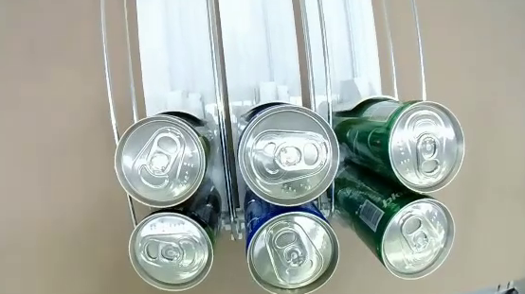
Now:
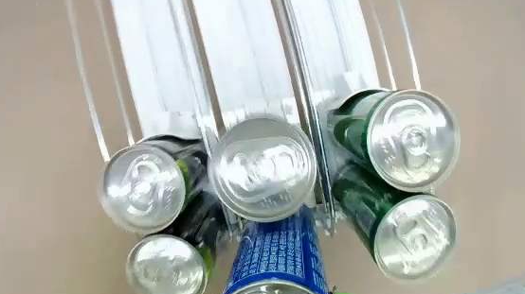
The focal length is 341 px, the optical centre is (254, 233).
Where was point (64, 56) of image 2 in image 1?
[73, 21]
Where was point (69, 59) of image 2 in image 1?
[78, 25]
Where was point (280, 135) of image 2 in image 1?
[308, 126]
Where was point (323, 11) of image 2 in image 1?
[340, 18]
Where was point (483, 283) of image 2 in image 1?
[453, 292]
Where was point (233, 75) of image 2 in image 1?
[245, 65]
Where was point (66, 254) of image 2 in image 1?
[44, 228]
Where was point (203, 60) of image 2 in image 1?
[217, 46]
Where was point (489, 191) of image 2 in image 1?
[468, 206]
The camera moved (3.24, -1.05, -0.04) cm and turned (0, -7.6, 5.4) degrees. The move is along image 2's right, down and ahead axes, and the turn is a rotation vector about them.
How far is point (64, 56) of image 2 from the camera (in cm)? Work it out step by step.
Same point in image 1: (73, 21)
Lens distortion: too large to triangulate
Depth by eye ~ 27.1 cm
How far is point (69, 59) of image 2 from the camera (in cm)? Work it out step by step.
Same point in image 1: (78, 25)
Lens distortion: too large to triangulate
Depth by eye ~ 27.2 cm
